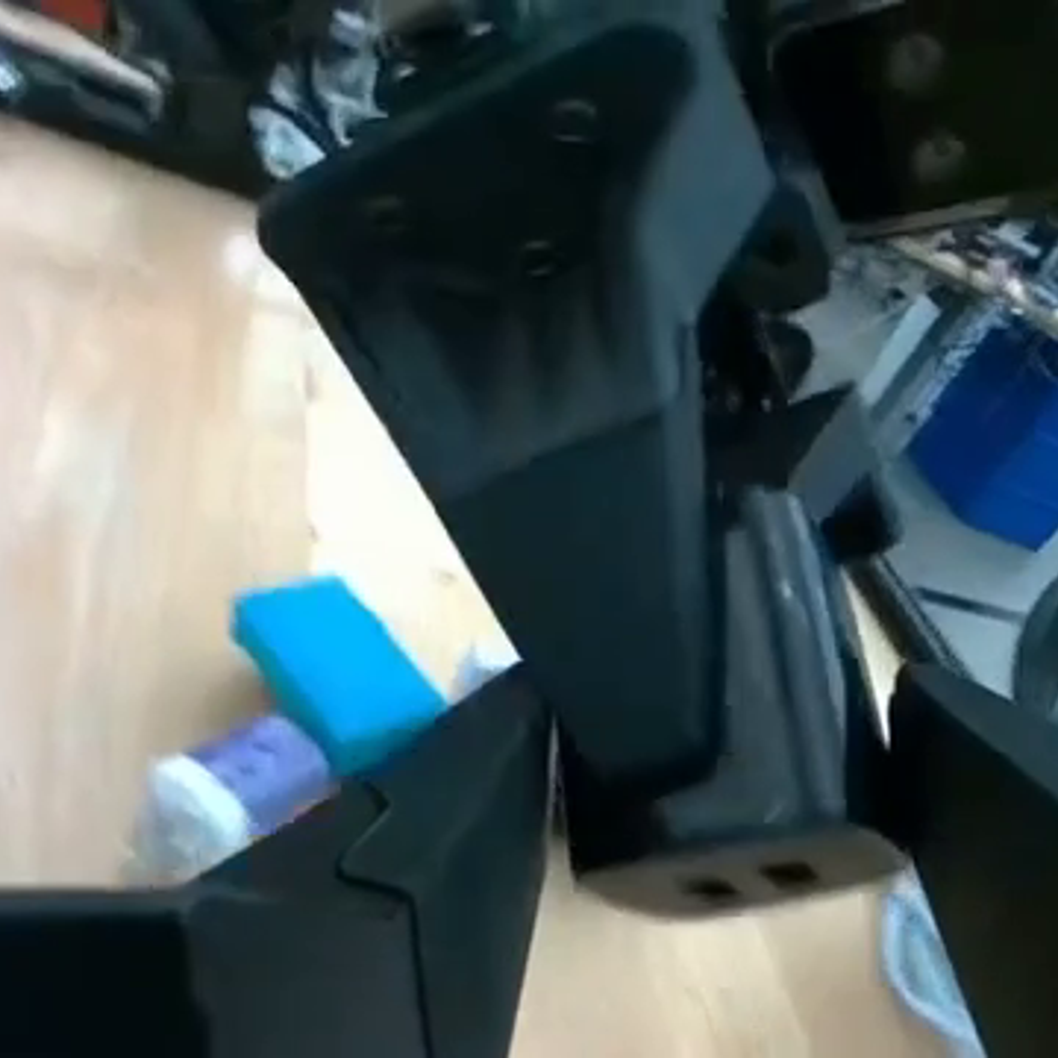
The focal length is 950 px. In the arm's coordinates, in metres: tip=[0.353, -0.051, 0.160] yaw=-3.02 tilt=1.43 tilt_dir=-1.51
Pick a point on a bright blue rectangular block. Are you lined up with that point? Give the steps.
Bright blue rectangular block: at (351, 689)
Going straight down, the gripper lands at: (719, 696)
Offset right in the image: about -0.040 m
Offset up in the image: about 0.121 m
Image right, in the arm's axes = (cos(yaw), sin(yaw)) = (cos(-3.02), sin(-3.02)) = (-0.993, -0.121)
Image up, in the arm's axes = (-sin(yaw), cos(yaw)) = (0.121, -0.993)
Move = offset right * image right + offset up * image up = -0.040 * (-0.993, -0.121) + 0.121 * (0.121, -0.993) = (0.054, -0.115) m
Goal = tip + move = (0.353, -0.051) + (0.054, -0.115) = (0.407, -0.166) m
Length of the move = sqrt(0.054^2 + (-0.115)^2) = 0.127 m
Lined up (within 0.02 m)? 0.127 >= 0.02, so no
